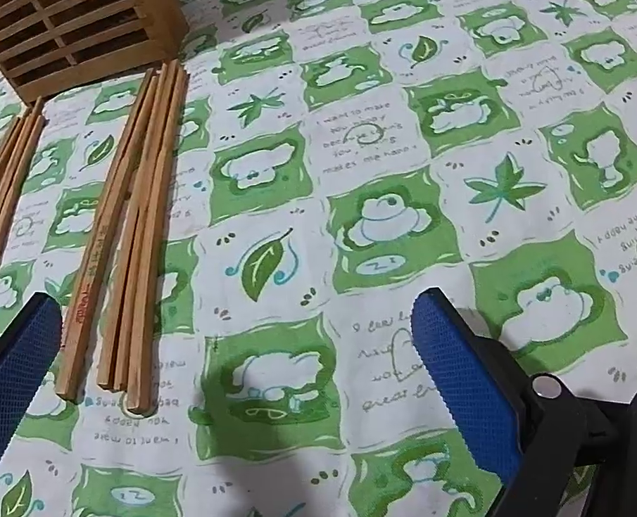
* **extra camera distance the surface at column 79, row 50 compared to the surface at column 500, row 329:** 5 inches
* **distance between the surface at column 500, row 329 and the surface at column 554, row 146:** 3 inches
* **depth margin the surface at column 223, row 15 over the surface at column 554, row 146:** 5 inches
* **farthest of the surface at column 188, row 251 and the surface at column 205, row 401:** The surface at column 188, row 251
* **the surface at column 223, row 15 to the surface at column 205, row 401 dist:** 10 inches
